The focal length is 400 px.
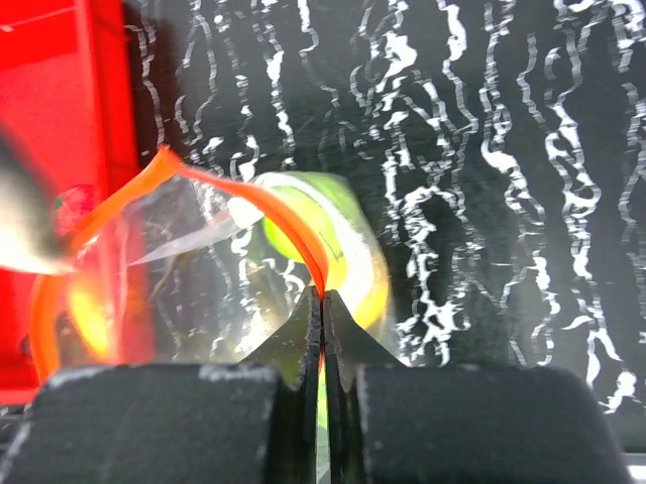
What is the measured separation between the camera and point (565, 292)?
0.348 m

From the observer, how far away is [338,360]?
8.2cm

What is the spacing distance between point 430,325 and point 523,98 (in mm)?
224

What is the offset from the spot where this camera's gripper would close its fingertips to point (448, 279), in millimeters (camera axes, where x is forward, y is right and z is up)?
(218, 115, -12)

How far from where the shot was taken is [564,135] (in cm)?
34.9

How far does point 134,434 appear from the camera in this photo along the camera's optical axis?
3.1cm

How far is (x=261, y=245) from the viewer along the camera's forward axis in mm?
402

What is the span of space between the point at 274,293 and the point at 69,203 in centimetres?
21.1

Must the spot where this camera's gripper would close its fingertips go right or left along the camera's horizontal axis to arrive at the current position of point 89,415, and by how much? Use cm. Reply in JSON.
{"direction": "left", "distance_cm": 1.7}

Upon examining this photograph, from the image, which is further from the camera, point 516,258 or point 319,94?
point 319,94

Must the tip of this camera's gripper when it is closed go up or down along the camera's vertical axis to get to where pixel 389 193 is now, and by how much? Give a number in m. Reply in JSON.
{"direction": "up", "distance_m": 0.070}

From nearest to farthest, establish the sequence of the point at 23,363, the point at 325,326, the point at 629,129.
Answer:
the point at 325,326 → the point at 629,129 → the point at 23,363

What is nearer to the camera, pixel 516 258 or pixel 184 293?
pixel 516 258

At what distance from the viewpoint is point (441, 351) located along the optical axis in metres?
0.369

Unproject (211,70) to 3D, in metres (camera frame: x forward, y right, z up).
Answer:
(0.415, -0.122, 0.186)

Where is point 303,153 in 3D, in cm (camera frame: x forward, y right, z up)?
(39.5, -2.4, 9.3)

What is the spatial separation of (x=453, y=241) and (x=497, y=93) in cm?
14.2

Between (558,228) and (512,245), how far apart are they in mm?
42

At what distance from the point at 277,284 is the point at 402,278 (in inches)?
4.88

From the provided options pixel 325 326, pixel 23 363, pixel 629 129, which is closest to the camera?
pixel 325 326

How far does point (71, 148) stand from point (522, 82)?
18.93 inches

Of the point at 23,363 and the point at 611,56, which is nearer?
the point at 611,56

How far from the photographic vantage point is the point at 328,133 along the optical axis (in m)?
0.390

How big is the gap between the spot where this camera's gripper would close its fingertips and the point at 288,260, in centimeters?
24.9

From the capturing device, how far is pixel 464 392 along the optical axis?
3.3 cm

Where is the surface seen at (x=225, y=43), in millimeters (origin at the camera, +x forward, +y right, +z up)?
(412, -107, 213)

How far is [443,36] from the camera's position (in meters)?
0.370
